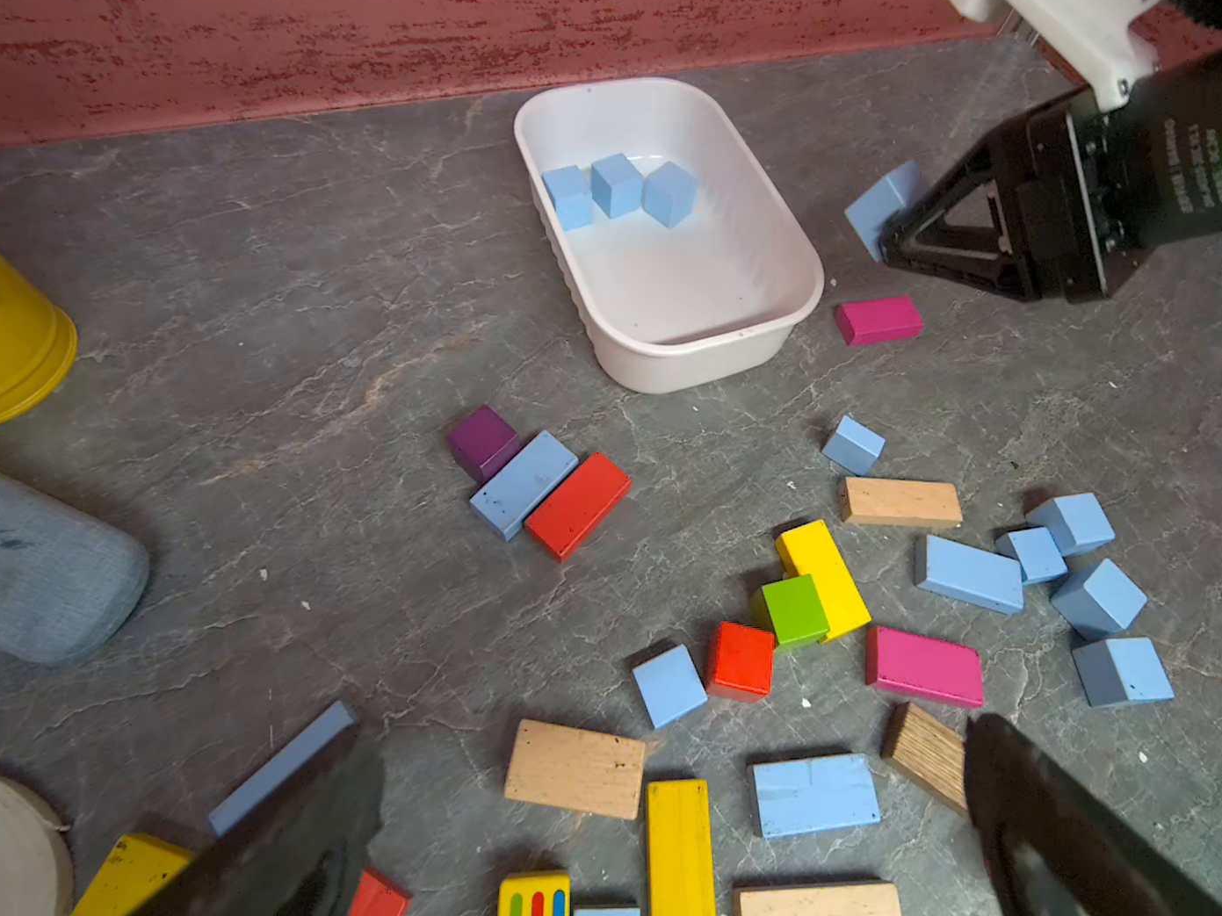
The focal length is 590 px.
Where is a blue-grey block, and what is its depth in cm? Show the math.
Position in the image: (817, 792)
Opposite edges: (756, 802), (873, 786)
Size in the image = sqrt((873 - 756)^2 + (802 - 786)^2) = 118 px
True size: about 5.9 cm
Depth = focal length * true size / size in the image = 590 * 5.9 / 118 = 29.5 cm
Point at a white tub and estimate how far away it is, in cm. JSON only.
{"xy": [694, 298], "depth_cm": 45.1}
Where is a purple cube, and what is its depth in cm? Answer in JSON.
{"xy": [483, 441], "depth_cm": 34.0}
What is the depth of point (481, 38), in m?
0.523
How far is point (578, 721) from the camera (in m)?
0.303
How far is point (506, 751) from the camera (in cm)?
29.2
